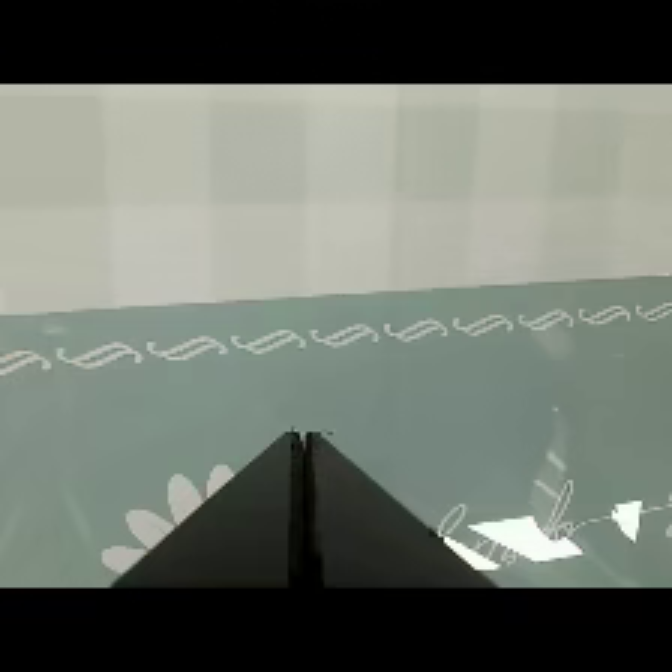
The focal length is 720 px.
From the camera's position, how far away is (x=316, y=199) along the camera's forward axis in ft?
0.98

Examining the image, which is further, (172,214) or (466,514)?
(466,514)

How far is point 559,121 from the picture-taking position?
0.33 metres

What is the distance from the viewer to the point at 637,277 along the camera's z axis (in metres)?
0.36

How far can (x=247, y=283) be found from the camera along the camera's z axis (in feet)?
0.98

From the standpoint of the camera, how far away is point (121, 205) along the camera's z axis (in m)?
0.27

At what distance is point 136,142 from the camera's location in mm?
269

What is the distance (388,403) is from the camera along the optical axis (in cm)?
33.4

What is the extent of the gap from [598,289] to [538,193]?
62 millimetres

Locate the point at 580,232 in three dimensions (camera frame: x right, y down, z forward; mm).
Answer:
(128, -55, 346)

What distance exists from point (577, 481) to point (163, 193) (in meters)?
0.26

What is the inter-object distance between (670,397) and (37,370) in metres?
0.32

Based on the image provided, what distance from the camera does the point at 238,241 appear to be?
29.2 centimetres

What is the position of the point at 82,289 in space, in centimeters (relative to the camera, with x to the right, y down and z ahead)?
(-8.8, -2.2, 27.6)

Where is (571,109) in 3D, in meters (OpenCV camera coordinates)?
(0.117, -0.109, 0.328)

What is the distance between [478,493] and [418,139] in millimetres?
176

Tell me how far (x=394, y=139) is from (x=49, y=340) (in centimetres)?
16.2

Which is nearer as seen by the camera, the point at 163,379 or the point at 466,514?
the point at 163,379

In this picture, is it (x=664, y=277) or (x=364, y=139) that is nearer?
(x=364, y=139)

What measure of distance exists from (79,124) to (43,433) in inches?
4.70

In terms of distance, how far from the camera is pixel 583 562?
399 millimetres
